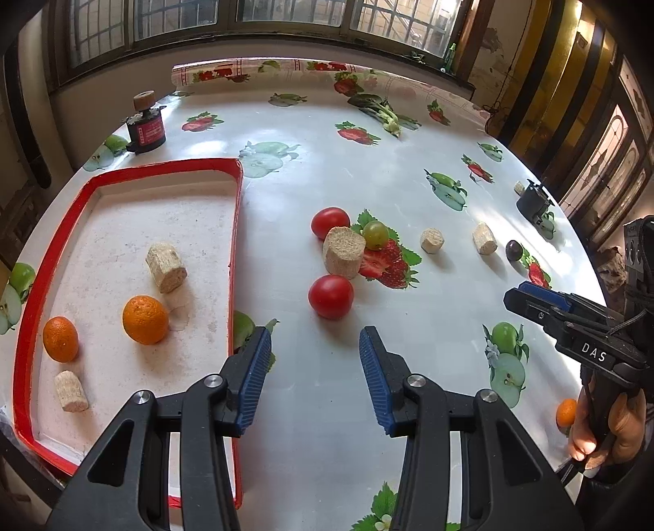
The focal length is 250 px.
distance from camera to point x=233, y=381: 8 centimetres
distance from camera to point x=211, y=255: 20 centimetres
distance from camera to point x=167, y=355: 15 centimetres
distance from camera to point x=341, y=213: 22 centimetres
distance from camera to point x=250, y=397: 8 centimetres
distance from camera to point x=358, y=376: 17 centimetres
